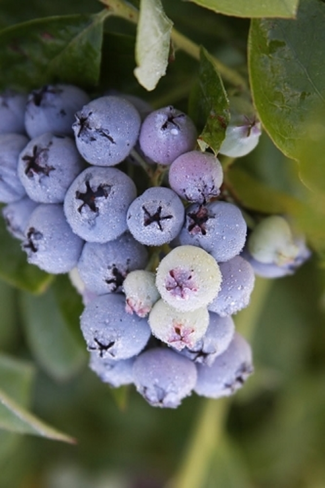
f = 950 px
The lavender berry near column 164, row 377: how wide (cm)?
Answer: 1.4cm.
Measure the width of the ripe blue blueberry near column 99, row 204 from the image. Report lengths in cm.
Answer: 1.6cm.
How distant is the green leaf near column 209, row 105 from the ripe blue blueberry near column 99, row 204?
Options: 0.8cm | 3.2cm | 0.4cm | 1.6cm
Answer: 3.2cm
